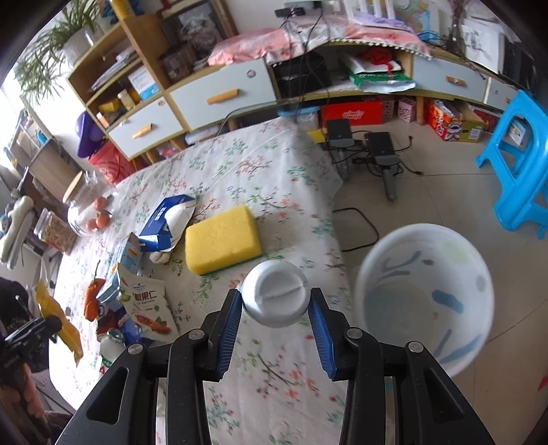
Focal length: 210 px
In this image, which is closer: pixel (x=290, y=336) or pixel (x=135, y=222)?
Answer: Pixel (x=290, y=336).
delta depth pixel (x=411, y=106) vs pixel (x=294, y=221)?
Answer: Around 41.4 cm.
What is the depth value of pixel (x=321, y=219)?
Answer: Around 24.7 cm.
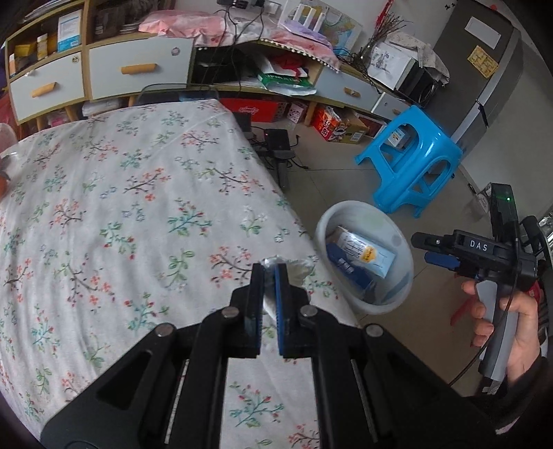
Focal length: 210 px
In this image, which is closer: pixel (x=307, y=107) or pixel (x=379, y=234)?
Answer: Pixel (x=379, y=234).
delta depth pixel (x=324, y=138) vs pixel (x=318, y=215)?
Answer: Around 33.1 cm.
What is the depth value of pixel (x=411, y=150)?
Answer: Around 96.0 cm.
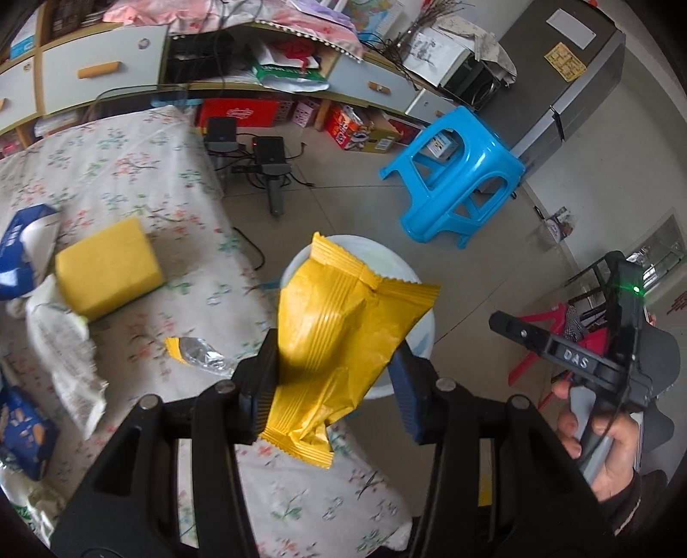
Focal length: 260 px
In this image, which is closer: pixel (x=280, y=483) or pixel (x=524, y=351)?
Answer: Pixel (x=280, y=483).
delta depth pixel (x=405, y=455) vs pixel (x=148, y=207)?
Answer: Around 30.0 cm.
What is the depth value of pixel (x=202, y=320)?
Answer: Around 18.7 cm.
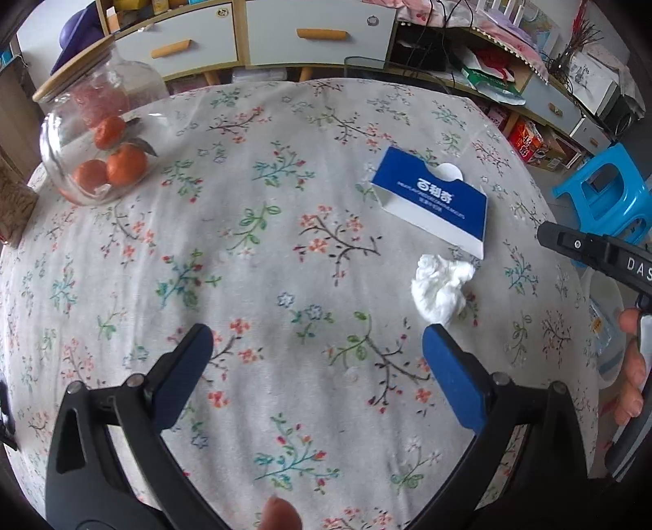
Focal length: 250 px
In this image, which is closer: pixel (x=369, y=215) or pixel (x=233, y=122)?
Answer: Pixel (x=369, y=215).
What is the depth value of pixel (x=136, y=261)?
Answer: Around 14.0 cm.
